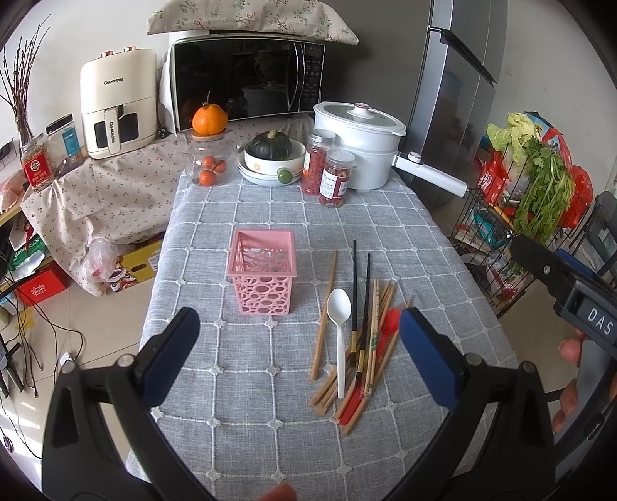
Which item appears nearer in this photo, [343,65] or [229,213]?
[229,213]

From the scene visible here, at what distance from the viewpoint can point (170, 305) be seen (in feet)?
1.020

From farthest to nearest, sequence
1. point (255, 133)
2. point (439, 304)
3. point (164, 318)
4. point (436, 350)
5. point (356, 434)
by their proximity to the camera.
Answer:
point (255, 133), point (439, 304), point (164, 318), point (356, 434), point (436, 350)

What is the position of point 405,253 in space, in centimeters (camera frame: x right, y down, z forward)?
(21.1, 2.2, 43.5)

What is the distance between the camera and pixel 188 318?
93 millimetres

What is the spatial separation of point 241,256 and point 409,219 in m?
0.397

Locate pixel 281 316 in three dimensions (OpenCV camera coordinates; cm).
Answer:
(-2.3, 10.5, 32.3)

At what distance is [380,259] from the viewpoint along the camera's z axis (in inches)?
16.50

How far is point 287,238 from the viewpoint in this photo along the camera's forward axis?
0.308 meters

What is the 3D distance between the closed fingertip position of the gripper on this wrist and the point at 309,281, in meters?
0.244

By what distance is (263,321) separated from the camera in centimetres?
31.4

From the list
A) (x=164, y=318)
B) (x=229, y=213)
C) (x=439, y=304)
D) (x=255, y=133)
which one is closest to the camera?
(x=164, y=318)

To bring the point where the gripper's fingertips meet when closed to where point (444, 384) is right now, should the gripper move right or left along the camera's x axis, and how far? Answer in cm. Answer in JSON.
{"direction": "right", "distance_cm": 5.2}

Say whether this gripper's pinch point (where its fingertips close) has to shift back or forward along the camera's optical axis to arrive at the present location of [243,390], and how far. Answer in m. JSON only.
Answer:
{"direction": "forward", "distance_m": 0.109}

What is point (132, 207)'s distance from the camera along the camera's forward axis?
1.854 feet

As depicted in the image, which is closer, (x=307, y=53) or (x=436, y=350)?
(x=436, y=350)

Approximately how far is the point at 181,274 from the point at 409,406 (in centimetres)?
39.2

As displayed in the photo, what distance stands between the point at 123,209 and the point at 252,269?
497 millimetres

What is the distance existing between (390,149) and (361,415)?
51.9cm

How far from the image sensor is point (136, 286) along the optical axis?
65.8cm

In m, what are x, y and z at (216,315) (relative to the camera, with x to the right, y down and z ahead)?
(-0.117, 0.104, 0.313)

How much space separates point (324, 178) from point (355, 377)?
37.7 cm

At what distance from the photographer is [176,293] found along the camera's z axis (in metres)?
0.326

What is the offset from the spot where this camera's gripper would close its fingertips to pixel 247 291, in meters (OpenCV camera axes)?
(-0.061, 0.025, 0.149)

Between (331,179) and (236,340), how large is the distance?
13.69 inches

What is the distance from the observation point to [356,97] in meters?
0.739

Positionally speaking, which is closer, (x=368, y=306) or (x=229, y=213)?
(x=368, y=306)
